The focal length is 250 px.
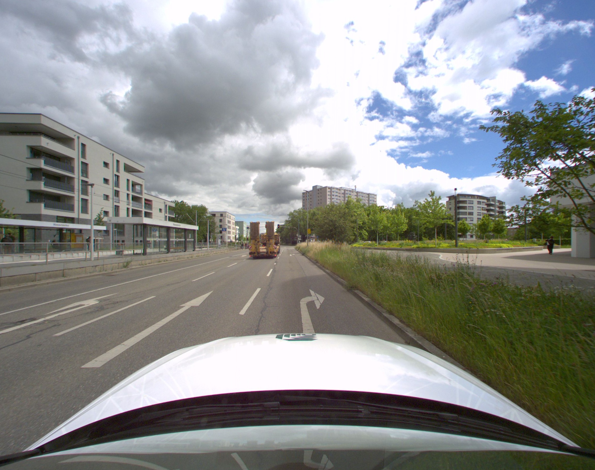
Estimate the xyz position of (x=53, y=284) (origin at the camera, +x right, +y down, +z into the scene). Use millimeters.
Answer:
(-9985, 1985, 9835)

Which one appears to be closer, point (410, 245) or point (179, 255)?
point (179, 255)

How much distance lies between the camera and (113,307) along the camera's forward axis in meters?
5.88

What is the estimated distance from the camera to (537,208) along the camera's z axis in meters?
4.52

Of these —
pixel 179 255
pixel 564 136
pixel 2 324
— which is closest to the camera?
pixel 564 136

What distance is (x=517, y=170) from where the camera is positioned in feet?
13.6

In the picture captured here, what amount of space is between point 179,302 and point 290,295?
2946mm

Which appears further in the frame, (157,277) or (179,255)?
(179,255)

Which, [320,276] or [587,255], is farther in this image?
[587,255]

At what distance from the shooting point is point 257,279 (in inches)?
402

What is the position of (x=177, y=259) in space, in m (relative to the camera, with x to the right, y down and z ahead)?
(-11.10, 2.25, 22.50)

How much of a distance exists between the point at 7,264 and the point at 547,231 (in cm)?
1730

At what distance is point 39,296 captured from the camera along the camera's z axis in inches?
295

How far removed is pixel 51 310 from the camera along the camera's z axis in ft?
19.2

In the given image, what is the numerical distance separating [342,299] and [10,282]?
11947mm

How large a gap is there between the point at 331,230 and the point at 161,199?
5023cm

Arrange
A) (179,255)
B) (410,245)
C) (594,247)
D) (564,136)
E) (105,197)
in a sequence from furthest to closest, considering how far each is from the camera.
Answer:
(105,197) > (410,245) > (179,255) > (594,247) > (564,136)

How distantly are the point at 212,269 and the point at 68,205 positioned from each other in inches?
1434

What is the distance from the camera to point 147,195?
56.3 meters

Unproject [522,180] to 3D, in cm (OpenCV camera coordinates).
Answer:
(403, -96, 454)

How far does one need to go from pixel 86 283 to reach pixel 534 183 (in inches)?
559

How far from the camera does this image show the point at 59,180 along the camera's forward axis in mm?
36593

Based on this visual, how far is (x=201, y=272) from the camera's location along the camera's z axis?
42.5ft
